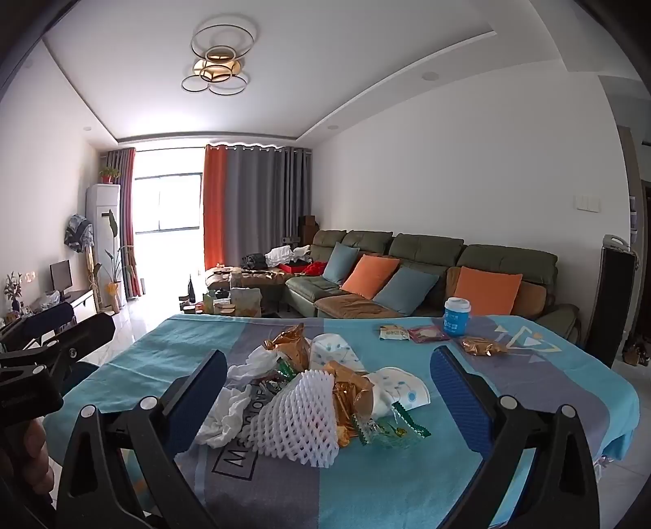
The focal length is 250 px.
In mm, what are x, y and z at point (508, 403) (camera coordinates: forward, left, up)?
(61, -61, -41)

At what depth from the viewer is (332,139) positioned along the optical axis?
333.8cm

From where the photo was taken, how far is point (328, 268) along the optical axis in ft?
8.455

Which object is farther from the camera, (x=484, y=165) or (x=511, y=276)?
(x=484, y=165)

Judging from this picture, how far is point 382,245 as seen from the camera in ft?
7.501

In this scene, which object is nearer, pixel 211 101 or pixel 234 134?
pixel 211 101

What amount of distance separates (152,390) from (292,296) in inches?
84.43

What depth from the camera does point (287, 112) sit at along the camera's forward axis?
2.581 m

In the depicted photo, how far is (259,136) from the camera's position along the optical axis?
3230 mm

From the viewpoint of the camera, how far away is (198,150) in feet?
10.562

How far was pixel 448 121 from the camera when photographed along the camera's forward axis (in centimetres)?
165.4

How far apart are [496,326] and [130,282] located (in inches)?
162.80

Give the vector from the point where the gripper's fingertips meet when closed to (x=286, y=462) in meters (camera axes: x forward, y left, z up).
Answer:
(0.063, 0.040, -0.134)

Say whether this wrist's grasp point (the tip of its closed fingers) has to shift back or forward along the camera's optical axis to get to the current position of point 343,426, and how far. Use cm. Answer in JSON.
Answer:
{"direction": "forward", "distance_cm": 10.0}

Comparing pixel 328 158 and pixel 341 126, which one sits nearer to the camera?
pixel 341 126

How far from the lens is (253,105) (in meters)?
2.297

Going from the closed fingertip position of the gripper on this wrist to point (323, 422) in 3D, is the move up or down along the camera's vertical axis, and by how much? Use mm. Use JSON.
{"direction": "down", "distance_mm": 94}

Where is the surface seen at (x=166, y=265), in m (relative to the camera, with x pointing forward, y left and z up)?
(3.429, 2.607, 0.277)

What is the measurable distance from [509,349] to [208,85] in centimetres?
285.8

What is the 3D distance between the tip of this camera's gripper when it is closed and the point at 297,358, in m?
0.203

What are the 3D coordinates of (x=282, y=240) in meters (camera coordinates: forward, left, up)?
(4.045, 0.745, 0.705)

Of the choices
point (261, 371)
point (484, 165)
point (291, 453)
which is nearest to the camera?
point (291, 453)

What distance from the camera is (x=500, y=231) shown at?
1435 mm

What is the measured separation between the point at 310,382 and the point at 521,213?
177.2cm

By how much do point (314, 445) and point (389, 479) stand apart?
78 millimetres

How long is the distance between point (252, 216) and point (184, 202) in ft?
3.837

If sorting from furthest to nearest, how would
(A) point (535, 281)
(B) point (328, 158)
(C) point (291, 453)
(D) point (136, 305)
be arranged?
(B) point (328, 158) → (D) point (136, 305) → (A) point (535, 281) → (C) point (291, 453)
